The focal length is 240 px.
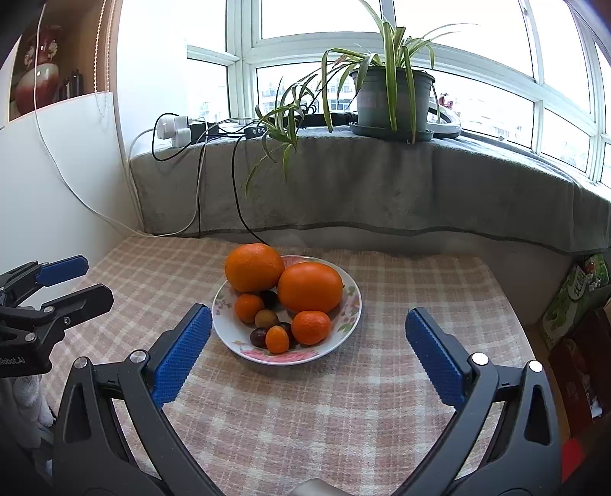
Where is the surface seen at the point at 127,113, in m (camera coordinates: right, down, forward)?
(-0.460, -0.326, 0.400)

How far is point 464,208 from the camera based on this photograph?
33.7 cm

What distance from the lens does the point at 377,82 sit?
289mm

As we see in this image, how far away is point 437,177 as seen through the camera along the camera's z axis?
324mm

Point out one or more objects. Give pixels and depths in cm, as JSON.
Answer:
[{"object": "fruit plate", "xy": [353, 305], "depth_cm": 26.2}, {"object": "dark grey pot", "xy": [374, 105], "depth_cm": 31.4}, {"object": "smaller mandarins", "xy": [311, 327], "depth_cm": 22.1}]

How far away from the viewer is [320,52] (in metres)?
0.807

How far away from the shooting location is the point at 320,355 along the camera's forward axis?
20.3 cm

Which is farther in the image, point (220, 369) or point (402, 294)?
point (402, 294)

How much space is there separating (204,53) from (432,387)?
3.713 ft

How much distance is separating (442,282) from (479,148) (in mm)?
263

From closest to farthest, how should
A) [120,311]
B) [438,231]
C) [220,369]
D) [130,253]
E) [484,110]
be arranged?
[220,369] → [120,311] → [438,231] → [130,253] → [484,110]

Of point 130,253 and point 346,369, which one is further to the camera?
point 130,253

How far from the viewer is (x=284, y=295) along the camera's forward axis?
0.261 metres

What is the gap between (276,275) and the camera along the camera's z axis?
271 millimetres

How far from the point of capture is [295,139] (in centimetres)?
25.7

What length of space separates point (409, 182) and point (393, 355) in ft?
0.806

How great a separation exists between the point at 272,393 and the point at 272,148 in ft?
1.149

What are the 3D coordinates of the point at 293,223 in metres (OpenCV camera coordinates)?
(-0.025, -0.031, 0.431)
